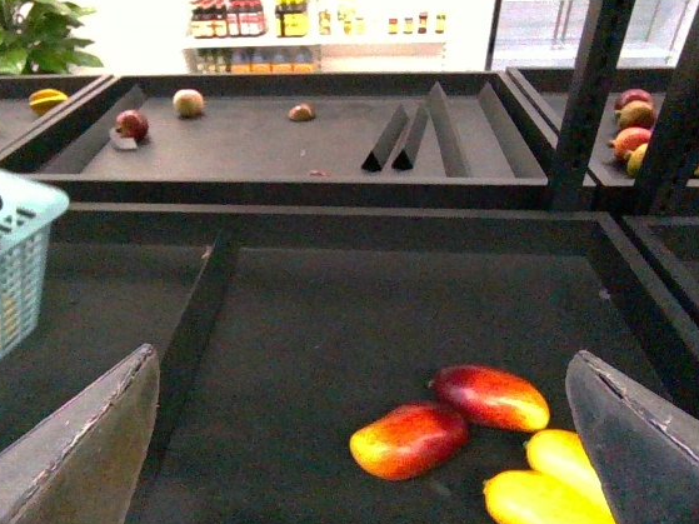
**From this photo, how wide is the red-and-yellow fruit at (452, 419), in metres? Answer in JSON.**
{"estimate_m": 0.066}

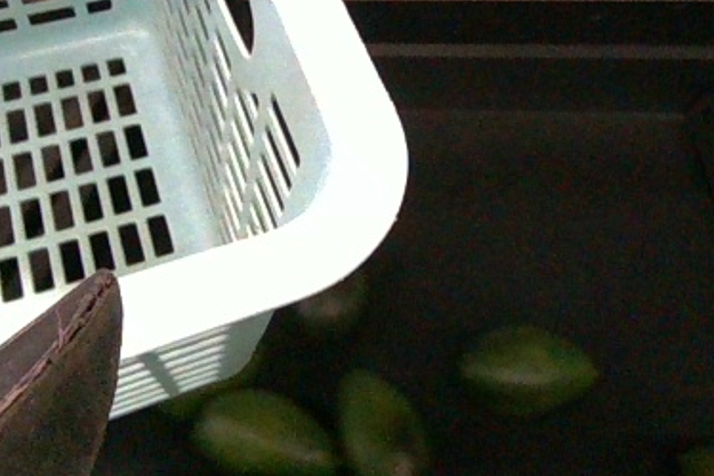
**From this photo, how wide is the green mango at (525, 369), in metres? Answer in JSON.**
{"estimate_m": 0.063}

